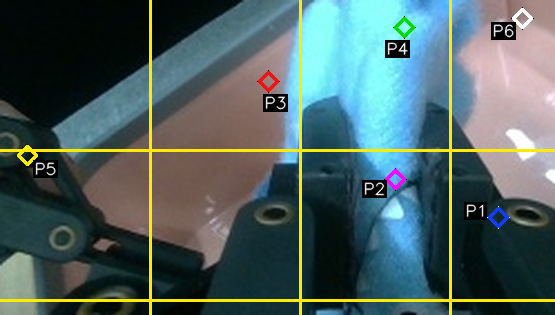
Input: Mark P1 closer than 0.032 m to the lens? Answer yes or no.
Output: no
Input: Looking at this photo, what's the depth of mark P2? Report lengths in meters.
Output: 0.079 m
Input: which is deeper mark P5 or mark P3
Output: mark P3
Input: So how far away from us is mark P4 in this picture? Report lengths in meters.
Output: 0.073 m
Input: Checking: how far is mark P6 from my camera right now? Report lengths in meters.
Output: 0.253 m
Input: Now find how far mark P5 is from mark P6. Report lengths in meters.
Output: 0.251 m
